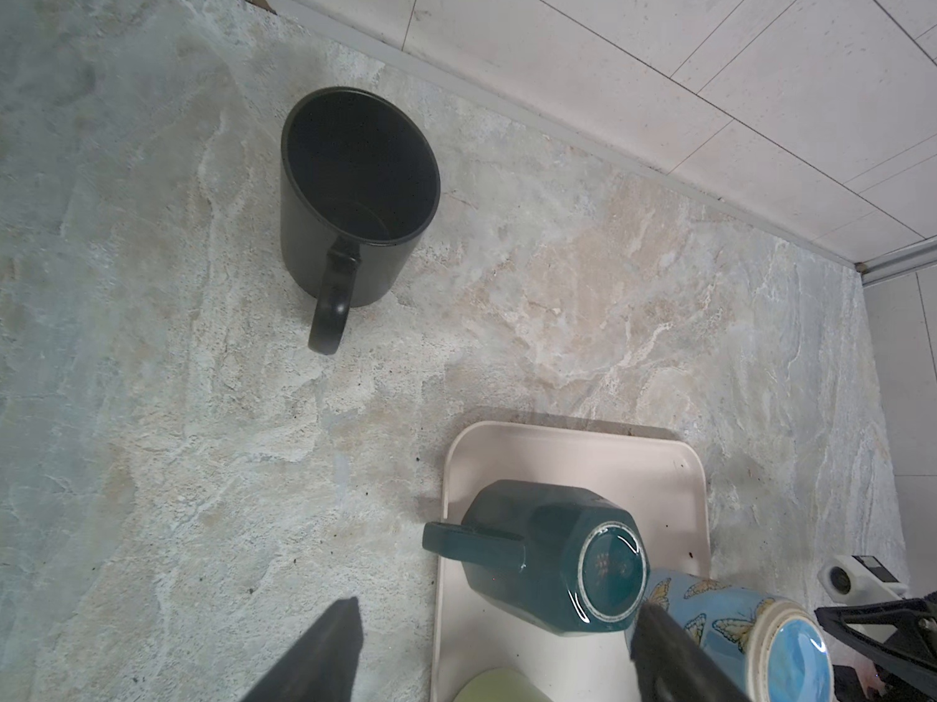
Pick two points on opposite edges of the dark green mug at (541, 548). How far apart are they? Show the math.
Real span ≈ 12.3 cm
Edges: (464, 515), (643, 592)
Apparent span = √((643 − 464)² + (592 − 515)²) = 195 px
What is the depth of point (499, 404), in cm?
33.7
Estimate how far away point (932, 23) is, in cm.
35.1
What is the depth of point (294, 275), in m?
0.276
